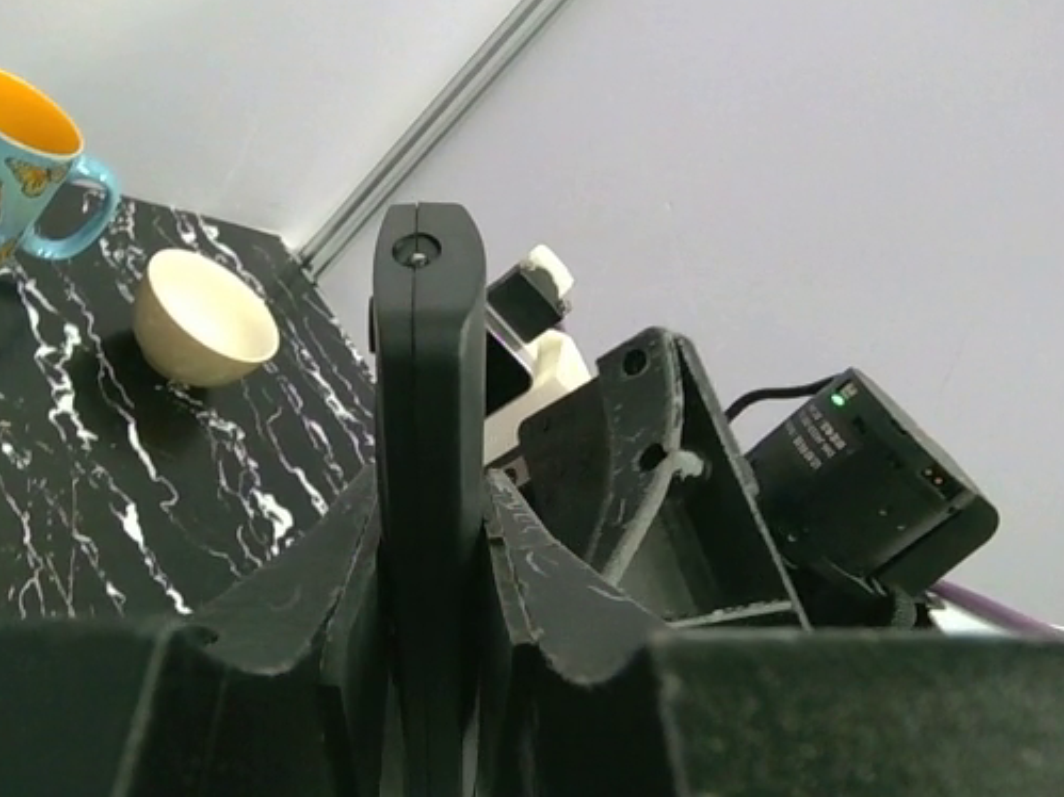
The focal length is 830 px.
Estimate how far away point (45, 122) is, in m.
0.55
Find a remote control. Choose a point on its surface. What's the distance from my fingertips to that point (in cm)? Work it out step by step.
Where the fingertips would meet: at (433, 491), depth: about 14.9 cm
Remote control: at (431, 354), depth: about 9.1 cm
Forward = object depth - fingertip depth = 9.1 - 14.9 = -5.8 cm
Right of the fingertips: about 0.1 cm
Down from the fingertips: about -2.2 cm
Straight-line distance = sqrt(forward^2 + right^2 + down^2) = sqrt((-5.8)^2 + 0.1^2 + (-2.2)^2) = 6.2 cm
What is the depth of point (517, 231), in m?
0.89
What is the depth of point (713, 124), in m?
0.79
